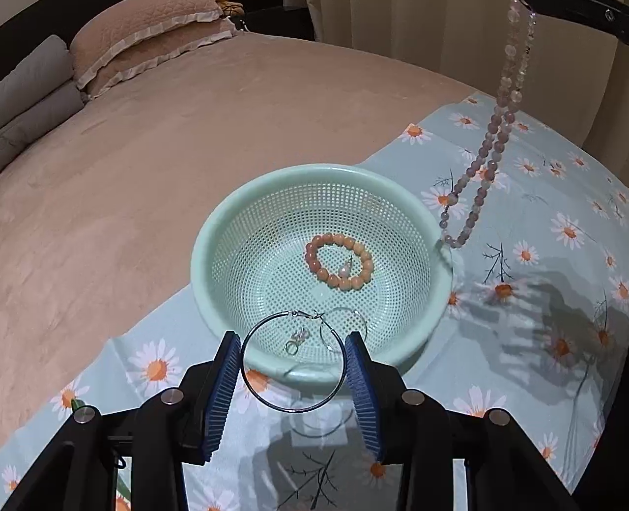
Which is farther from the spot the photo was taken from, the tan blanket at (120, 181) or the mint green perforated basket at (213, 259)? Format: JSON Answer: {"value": "tan blanket"}
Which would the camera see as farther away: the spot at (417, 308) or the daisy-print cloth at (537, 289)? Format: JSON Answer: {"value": "daisy-print cloth at (537, 289)"}
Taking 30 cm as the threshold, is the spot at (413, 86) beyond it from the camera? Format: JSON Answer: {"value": true}
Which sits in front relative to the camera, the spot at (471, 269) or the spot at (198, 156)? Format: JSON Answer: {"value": "spot at (471, 269)"}
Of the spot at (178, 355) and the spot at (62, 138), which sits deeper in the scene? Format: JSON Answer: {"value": "spot at (62, 138)"}
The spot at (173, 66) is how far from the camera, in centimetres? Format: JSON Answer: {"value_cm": 83.6}
